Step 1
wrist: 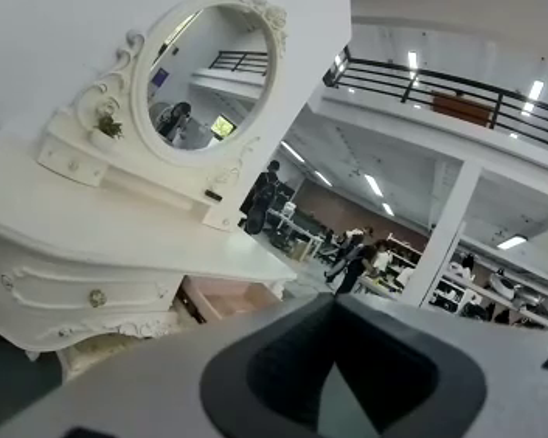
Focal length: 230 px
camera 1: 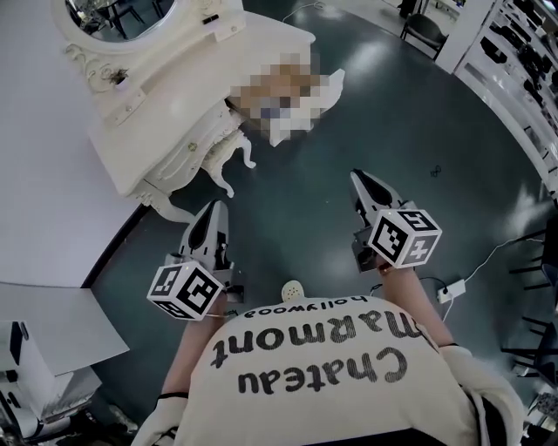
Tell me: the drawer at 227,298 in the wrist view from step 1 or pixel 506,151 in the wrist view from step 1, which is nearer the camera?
the drawer at 227,298 in the wrist view from step 1
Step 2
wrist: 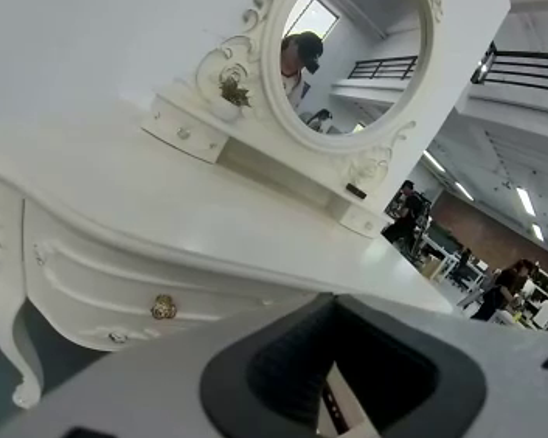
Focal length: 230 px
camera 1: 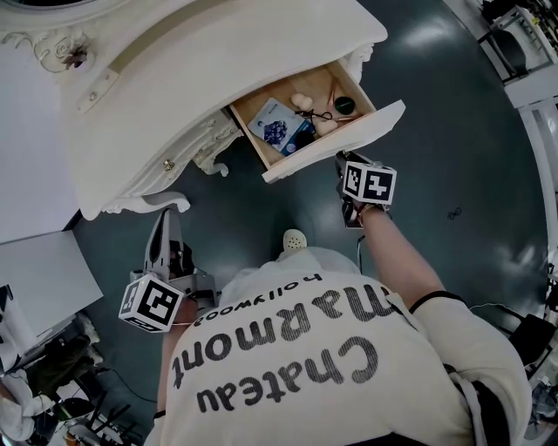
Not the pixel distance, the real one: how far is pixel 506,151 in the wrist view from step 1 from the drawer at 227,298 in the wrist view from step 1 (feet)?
9.4 feet
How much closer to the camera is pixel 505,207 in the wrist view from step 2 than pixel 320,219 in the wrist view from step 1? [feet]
8.3 feet
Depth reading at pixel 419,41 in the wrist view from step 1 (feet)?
11.1 feet
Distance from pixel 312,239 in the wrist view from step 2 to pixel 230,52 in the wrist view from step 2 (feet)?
1.5 feet
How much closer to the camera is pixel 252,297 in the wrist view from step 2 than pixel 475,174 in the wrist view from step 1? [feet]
4.9 feet
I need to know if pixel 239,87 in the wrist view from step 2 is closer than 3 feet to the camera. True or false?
true
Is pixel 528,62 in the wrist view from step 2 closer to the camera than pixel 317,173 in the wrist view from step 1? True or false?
true
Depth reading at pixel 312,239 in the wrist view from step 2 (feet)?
1.5 feet
